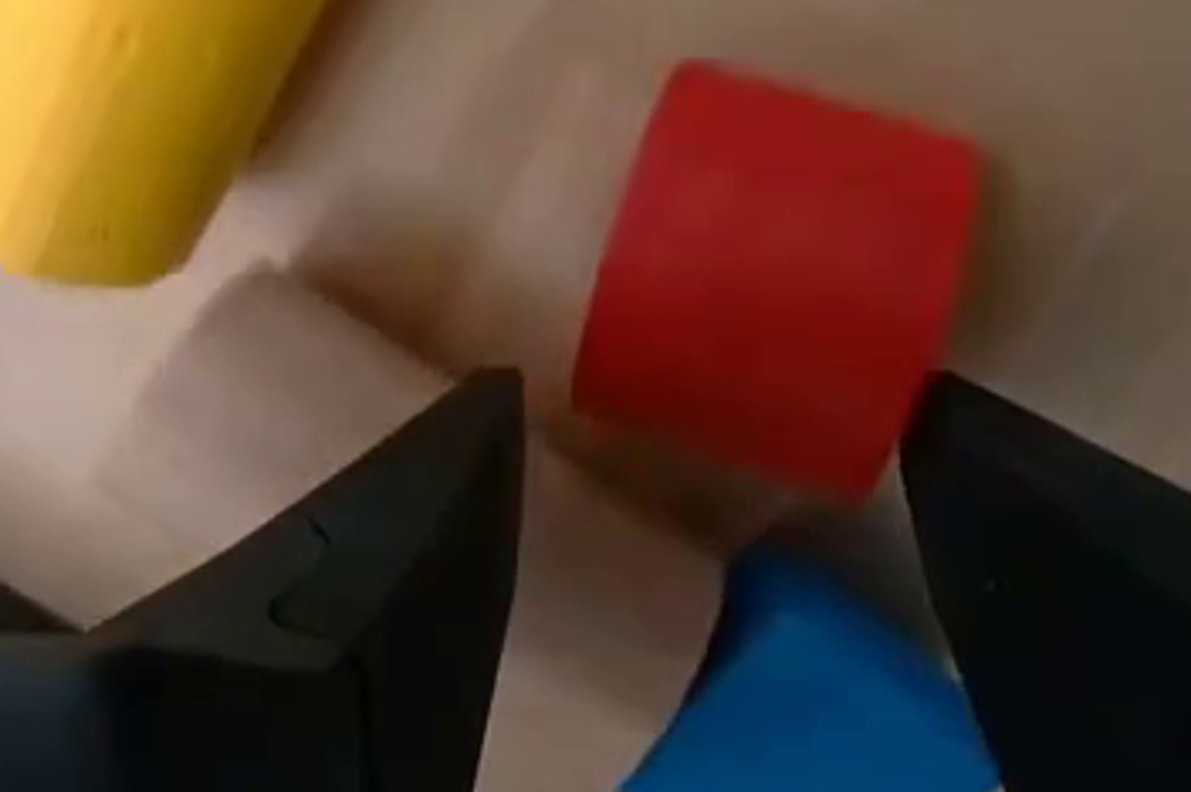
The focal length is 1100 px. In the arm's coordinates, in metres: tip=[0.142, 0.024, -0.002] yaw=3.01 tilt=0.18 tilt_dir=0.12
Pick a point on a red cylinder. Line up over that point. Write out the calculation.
Red cylinder: at (776, 275)
Where the gripper would land: (708, 436)
Gap right in the picture ≈ 0.005 m
Gap up in the picture ≈ 0.022 m
Picture right, in the arm's axes = (cos(yaw), sin(yaw)) = (cos(3.01), sin(3.01)) = (-0.991, 0.131)
Picture up, in the arm's axes = (-sin(yaw), cos(yaw)) = (-0.131, -0.991)
Move = gap right × picture right + gap up × picture up = 0.005 × (-0.991, 0.131) + 0.022 × (-0.131, -0.991) = (-0.008, -0.021) m
New position = tip + move = (0.142, 0.024) + (-0.008, -0.021) = (0.134, 0.003) m
Length of the move = √((-0.008)² + (-0.021)²) = 0.022 m
Lined up to begin with (within 0.02 m)? 0.022 ≥ 0.02, so no
